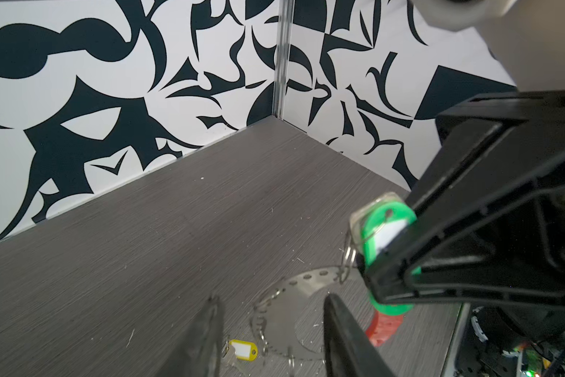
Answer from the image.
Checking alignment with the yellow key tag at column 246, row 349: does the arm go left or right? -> left
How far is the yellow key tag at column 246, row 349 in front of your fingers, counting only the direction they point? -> 16.3 cm
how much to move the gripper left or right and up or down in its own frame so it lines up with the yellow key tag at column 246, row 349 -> left 3.6 cm / down 31.7 cm
